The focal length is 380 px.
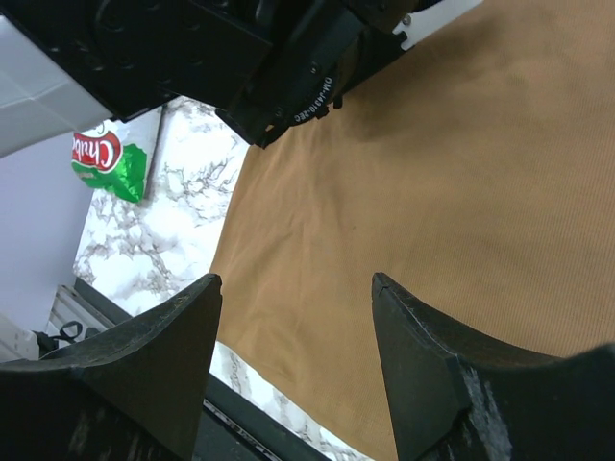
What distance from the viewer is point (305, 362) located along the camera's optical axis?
1.015ft

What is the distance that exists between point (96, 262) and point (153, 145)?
234mm

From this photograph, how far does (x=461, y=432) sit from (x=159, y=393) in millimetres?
66

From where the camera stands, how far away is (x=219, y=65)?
140mm

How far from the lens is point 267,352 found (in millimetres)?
338

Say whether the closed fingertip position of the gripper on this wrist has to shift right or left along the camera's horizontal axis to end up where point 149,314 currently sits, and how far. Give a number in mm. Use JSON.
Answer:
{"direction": "left", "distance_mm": 38}

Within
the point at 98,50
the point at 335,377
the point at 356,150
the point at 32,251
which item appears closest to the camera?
the point at 98,50

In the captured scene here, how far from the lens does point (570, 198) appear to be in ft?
0.695

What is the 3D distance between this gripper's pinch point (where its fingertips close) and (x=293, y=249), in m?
0.193

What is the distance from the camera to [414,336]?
0.284 feet

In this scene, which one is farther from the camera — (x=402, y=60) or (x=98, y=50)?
(x=402, y=60)

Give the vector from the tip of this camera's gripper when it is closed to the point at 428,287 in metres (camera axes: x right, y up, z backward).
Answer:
(0.086, -0.018, -0.107)

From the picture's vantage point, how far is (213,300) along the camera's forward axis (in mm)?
135

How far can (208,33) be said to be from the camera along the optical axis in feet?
0.423

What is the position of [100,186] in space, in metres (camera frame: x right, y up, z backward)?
(-0.336, 0.073, -0.599)

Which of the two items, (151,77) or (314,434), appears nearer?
(151,77)

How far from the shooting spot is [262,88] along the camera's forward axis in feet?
0.568

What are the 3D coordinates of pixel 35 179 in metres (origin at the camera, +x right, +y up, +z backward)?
(-0.487, 0.095, -0.660)

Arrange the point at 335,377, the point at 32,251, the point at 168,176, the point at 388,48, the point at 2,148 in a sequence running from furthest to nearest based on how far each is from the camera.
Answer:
the point at 32,251 > the point at 168,176 > the point at 335,377 > the point at 388,48 > the point at 2,148

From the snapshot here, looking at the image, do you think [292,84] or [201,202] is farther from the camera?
[201,202]

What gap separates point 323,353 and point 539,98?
234mm

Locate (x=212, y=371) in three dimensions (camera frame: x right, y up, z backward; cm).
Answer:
(-10.0, -14.3, -38.8)

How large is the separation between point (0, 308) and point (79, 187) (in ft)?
0.824

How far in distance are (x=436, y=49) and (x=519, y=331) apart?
211mm

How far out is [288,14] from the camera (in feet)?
0.489

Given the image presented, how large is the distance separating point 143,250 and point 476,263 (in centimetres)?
45.2

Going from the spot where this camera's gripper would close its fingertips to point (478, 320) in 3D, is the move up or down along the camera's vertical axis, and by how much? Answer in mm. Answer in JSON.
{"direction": "down", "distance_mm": 35}
